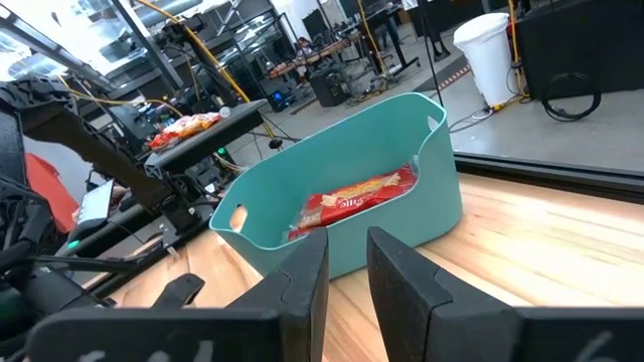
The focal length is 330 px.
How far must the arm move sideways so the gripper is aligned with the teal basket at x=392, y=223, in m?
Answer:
0.064 metres to the right
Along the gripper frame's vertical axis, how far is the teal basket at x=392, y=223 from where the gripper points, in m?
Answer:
0.102 metres down
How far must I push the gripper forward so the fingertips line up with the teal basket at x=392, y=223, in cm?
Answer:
20.2 centimetres
